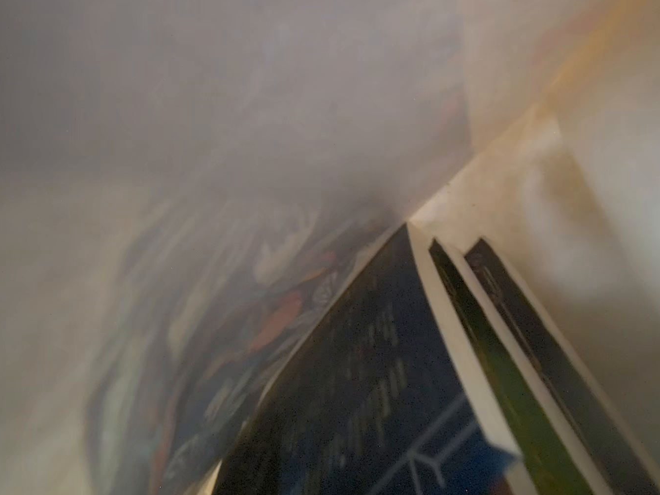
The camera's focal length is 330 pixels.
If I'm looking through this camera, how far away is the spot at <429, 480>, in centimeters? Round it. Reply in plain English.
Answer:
The depth at the spot at <429, 480> is 6 cm.
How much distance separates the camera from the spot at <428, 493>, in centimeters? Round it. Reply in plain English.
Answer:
The distance from the camera to the spot at <428, 493> is 6 cm.
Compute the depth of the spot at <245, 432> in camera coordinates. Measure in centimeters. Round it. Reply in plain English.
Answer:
The spot at <245, 432> lies at roughly 16 cm from the camera.
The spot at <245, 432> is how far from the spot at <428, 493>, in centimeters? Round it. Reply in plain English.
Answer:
The segment joining the spot at <428, 493> and the spot at <245, 432> has a length of 12 cm.
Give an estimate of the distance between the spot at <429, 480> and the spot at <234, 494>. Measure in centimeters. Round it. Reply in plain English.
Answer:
The straight-line distance between the spot at <429, 480> and the spot at <234, 494> is 4 cm.
